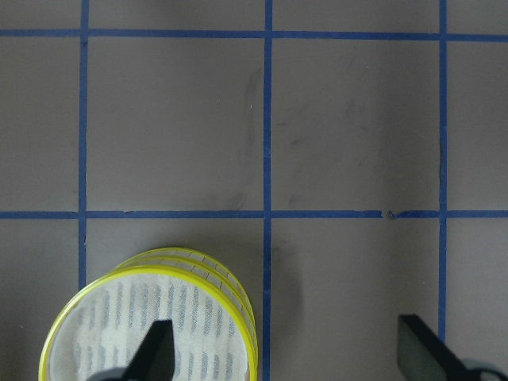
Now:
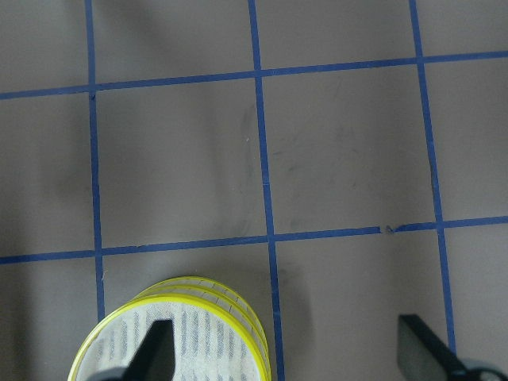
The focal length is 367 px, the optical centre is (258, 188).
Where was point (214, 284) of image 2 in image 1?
[204, 258]
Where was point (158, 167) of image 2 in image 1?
[152, 128]
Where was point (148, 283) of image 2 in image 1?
[133, 251]
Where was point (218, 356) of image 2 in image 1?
[205, 333]
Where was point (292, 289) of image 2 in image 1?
[285, 268]
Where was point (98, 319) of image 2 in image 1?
[79, 286]
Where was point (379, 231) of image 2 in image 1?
[381, 215]
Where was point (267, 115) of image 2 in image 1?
[274, 82]
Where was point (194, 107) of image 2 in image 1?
[196, 65]
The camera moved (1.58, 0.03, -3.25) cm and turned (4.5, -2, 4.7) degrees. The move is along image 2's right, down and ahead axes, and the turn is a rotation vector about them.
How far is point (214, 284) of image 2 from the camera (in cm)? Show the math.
Same point in image 1: (204, 258)
Lens distortion: small
Without the rotation = (204, 258) rotated by (-4.5, 2, -4.7) degrees = (223, 292)
Shift in x = 223 − 214 = 9 px, too small to triangulate
Depth by eye ≈ 50.5 cm
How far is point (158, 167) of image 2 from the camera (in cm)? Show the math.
Same point in image 1: (152, 128)
Lens distortion: small
Without the rotation = (152, 128) rotated by (-4.5, 2, -4.7) degrees = (163, 166)
Shift in x = 163 − 158 = 5 px, too small to triangulate
Depth by eye ≈ 52.7 cm
